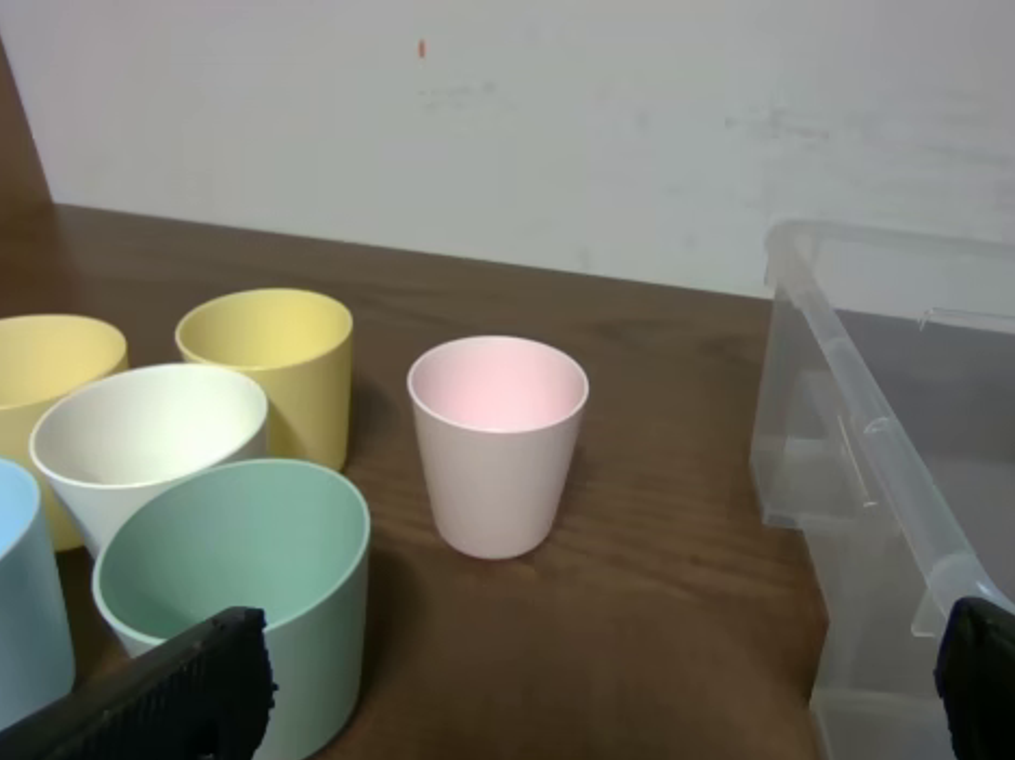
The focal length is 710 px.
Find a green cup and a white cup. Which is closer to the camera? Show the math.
Green cup: pixel (247, 538), depth ≈ 25.4 cm
White cup: pixel (165, 421), depth ≈ 29.1 cm
Comparison: 25.4 < 29.1
Closer: green cup
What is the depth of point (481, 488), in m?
0.295
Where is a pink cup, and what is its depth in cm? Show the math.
Position in the image: (496, 388)
Edge pixels: (489, 336), (528, 549)
Apparent span = √((528 − 489)² + (549 − 336)²) = 217 px
Real span ≈ 10.1 cm
Depth = focal length × real span ÷ apparent span = 710 × 10.1 ÷ 217 = 33.0 cm
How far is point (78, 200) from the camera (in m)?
0.646
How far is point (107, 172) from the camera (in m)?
0.629
